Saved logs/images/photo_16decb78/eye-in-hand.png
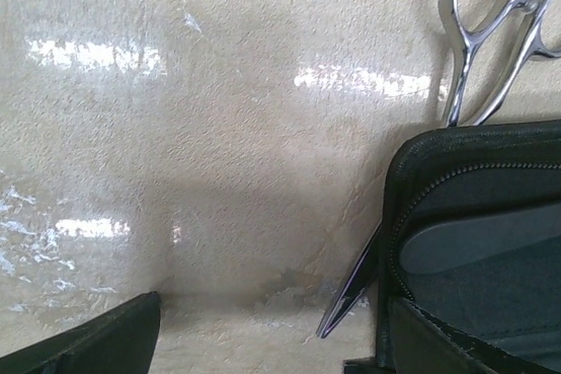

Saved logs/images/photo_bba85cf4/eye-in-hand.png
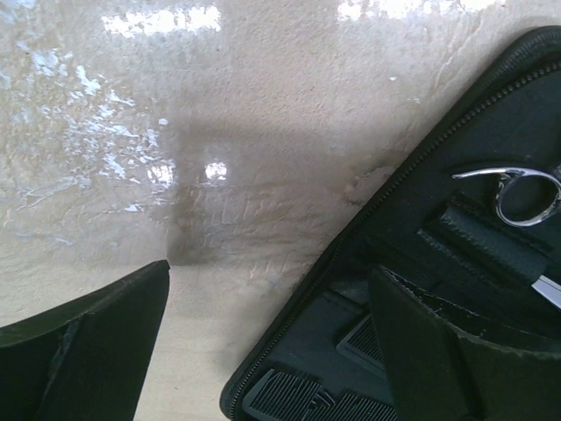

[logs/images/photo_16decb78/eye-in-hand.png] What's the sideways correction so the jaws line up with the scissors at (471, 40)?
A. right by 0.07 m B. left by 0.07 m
A.
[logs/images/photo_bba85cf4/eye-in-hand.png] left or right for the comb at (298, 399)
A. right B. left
A.
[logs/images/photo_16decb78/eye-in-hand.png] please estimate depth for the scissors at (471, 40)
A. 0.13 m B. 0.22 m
A.
